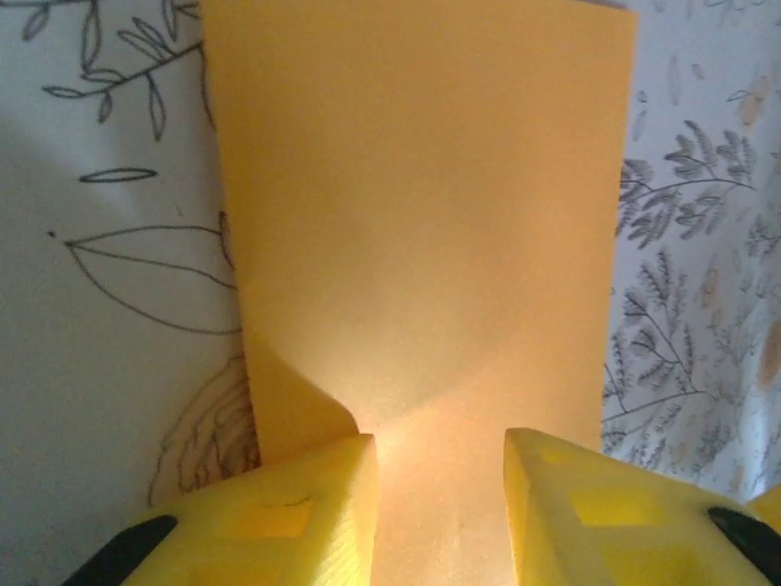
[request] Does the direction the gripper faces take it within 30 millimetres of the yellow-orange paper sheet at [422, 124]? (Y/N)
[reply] N
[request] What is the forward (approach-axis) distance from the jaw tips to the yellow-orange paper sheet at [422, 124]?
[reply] 0.018 metres
